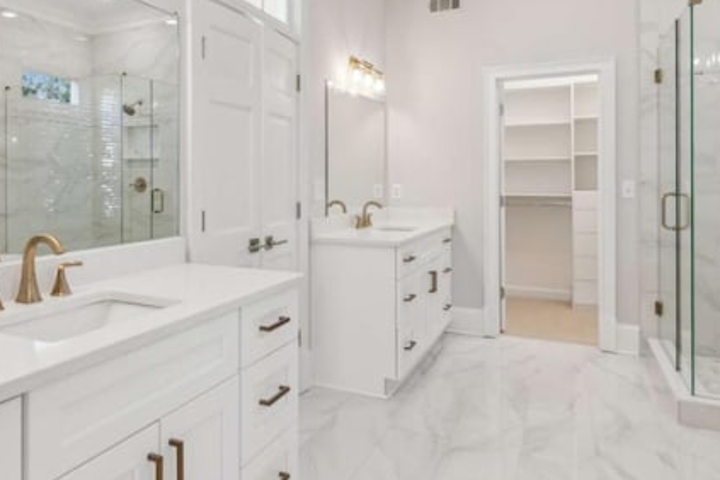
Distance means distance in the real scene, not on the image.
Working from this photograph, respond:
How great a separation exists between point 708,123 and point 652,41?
2.24 feet

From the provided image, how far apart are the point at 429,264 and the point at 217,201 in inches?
70.6

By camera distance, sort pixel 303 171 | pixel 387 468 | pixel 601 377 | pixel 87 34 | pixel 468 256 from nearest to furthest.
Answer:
pixel 87 34 < pixel 387 468 < pixel 303 171 < pixel 601 377 < pixel 468 256

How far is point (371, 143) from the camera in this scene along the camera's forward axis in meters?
4.17

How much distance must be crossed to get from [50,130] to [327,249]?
1844 millimetres

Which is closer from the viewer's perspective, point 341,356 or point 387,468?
point 387,468

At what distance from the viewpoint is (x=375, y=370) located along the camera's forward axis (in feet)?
10.1

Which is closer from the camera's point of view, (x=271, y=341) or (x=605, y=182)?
(x=271, y=341)

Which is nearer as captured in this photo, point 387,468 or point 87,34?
point 87,34

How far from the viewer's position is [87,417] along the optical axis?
98 cm

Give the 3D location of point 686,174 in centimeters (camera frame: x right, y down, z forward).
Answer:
(192, -41, 343)

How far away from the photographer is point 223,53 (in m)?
2.30

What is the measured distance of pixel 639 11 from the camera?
12.6 feet

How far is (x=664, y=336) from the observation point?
391cm

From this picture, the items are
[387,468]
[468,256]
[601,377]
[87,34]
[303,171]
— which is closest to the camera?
[87,34]

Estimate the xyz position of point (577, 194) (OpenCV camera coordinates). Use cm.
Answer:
(204, -45, 537)

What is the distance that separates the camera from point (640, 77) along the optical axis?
3.89 m

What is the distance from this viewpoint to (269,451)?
1662mm

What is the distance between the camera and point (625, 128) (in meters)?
3.95

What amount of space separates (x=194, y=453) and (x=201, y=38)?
1598 mm

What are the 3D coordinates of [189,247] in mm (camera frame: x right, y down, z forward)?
(-694, 30, 2098)

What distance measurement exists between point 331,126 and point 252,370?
7.12 feet

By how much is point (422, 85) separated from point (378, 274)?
202 cm
